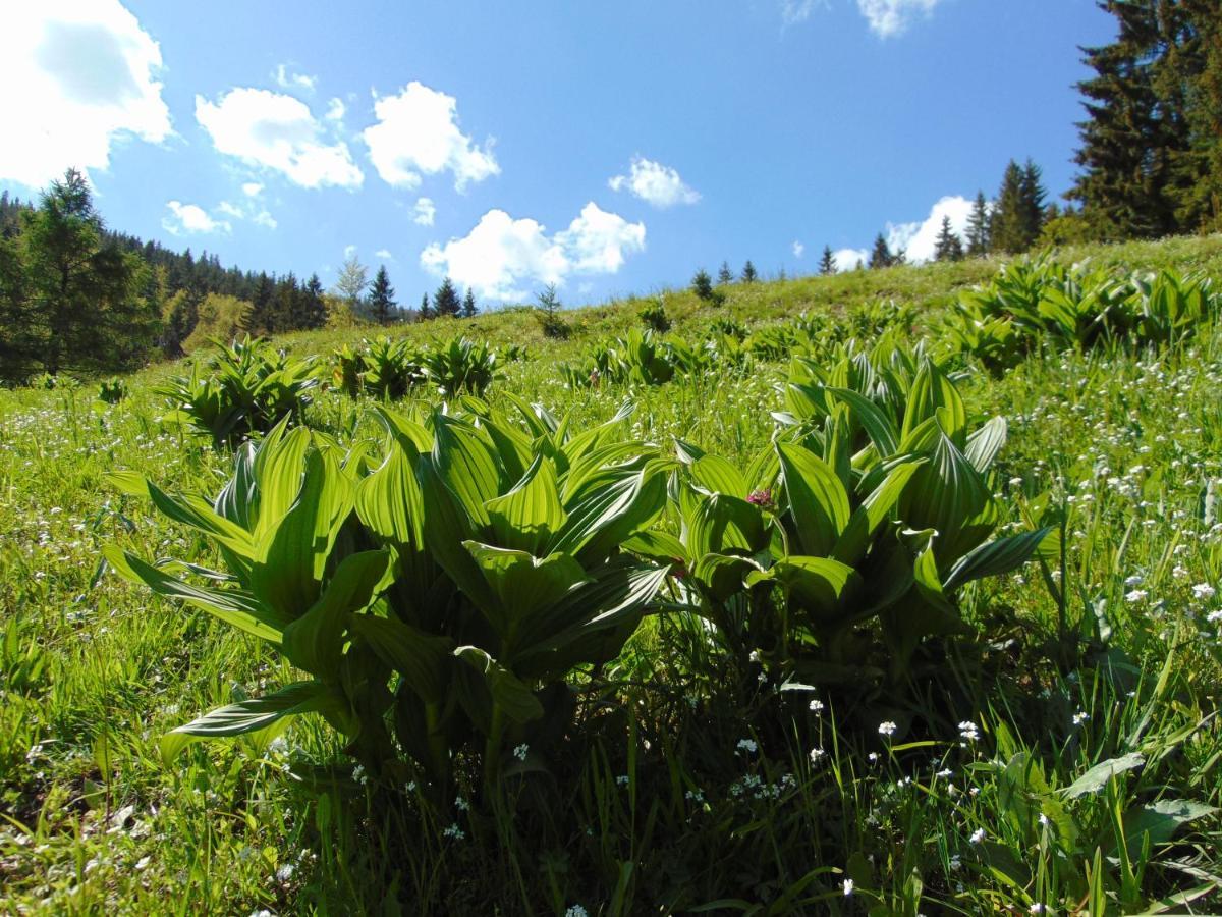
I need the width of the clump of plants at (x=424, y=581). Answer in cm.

74.1 centimetres

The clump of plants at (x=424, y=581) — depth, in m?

1.156 metres

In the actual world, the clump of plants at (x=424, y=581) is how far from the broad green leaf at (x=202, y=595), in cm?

30.0 centimetres

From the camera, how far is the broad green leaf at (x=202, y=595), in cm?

109.6 centimetres

